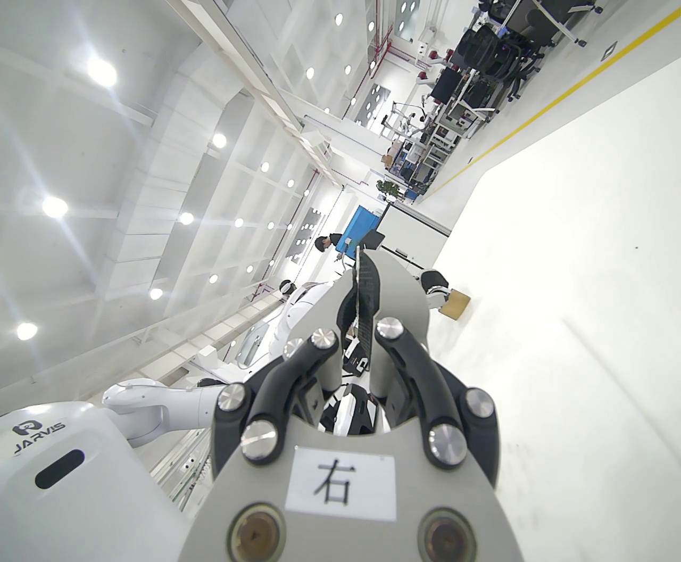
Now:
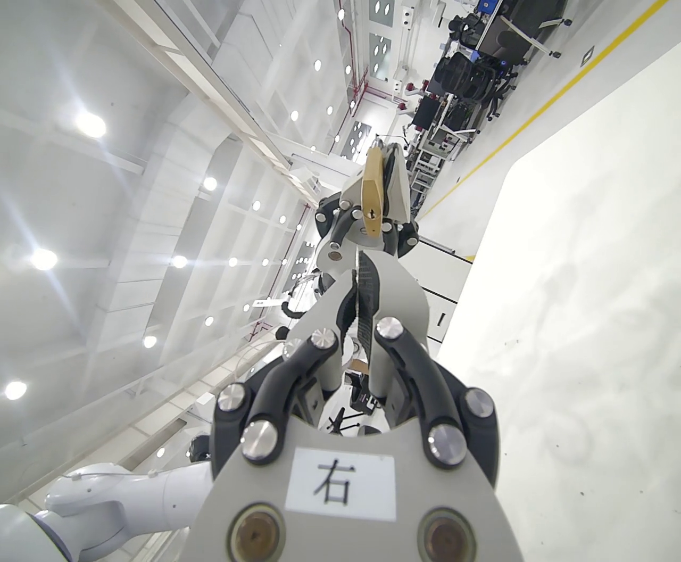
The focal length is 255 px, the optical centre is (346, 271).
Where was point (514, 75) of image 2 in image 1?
[540, 56]
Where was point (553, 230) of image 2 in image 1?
[487, 237]
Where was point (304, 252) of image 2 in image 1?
[310, 219]
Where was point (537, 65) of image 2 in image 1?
[563, 50]
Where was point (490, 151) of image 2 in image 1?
[504, 134]
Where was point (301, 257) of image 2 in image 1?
[307, 223]
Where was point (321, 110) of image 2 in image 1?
[338, 69]
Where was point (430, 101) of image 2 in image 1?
[452, 73]
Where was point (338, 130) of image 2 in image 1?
[355, 92]
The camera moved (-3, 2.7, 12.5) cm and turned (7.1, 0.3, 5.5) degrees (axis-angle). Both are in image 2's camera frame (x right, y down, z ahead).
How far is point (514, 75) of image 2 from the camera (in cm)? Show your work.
Same point in image 1: (540, 56)
Lens distortion: too large to triangulate
Depth by eye ≈ 331.3 cm
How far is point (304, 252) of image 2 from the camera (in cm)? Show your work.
Same point in image 1: (310, 219)
Lens distortion: small
Corrected for the turn = (310, 219) rotated by (-7.1, -0.3, -5.5) degrees = (306, 255)
Parallax in y = 255 − 252 = 3 px, too small to triangulate
Depth by eye ≈ 636.6 cm
